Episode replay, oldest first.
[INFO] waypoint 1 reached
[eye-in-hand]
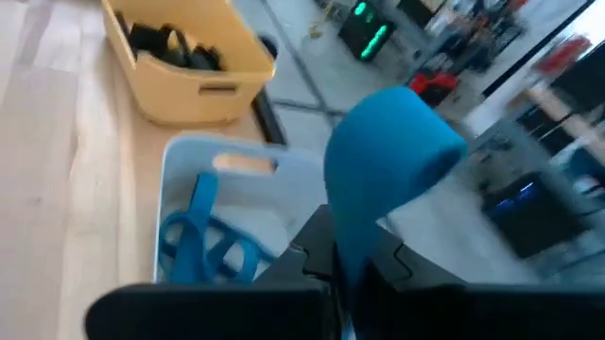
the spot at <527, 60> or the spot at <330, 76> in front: spot at <330, 76>
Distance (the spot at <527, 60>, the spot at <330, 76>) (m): 2.0
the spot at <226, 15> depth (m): 0.4
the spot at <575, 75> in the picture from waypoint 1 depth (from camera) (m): 2.2
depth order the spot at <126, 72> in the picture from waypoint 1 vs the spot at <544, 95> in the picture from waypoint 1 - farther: spot at <544, 95> in the picture from waypoint 1
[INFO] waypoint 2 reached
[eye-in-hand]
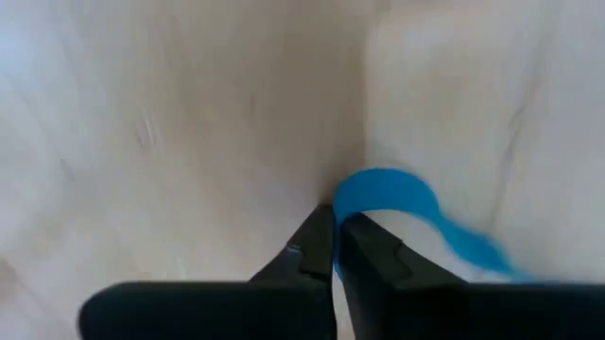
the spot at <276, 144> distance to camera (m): 0.1
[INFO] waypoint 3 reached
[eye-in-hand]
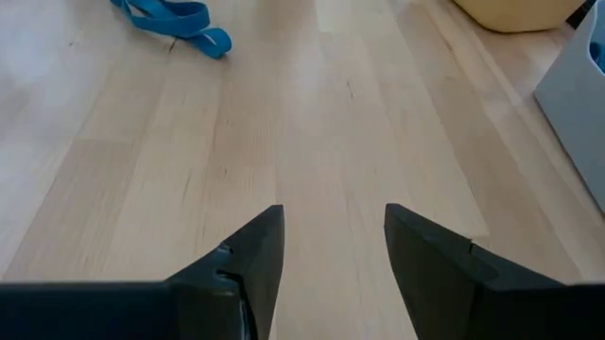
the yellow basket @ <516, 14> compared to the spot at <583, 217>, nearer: spot at <583, 217>
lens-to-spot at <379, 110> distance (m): 0.3
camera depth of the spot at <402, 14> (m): 0.4
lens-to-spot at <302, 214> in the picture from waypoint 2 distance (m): 0.1
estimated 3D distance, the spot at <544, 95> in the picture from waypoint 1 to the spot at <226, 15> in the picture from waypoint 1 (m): 2.8
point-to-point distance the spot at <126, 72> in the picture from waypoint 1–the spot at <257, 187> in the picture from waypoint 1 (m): 0.2
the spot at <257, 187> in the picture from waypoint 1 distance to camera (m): 0.3
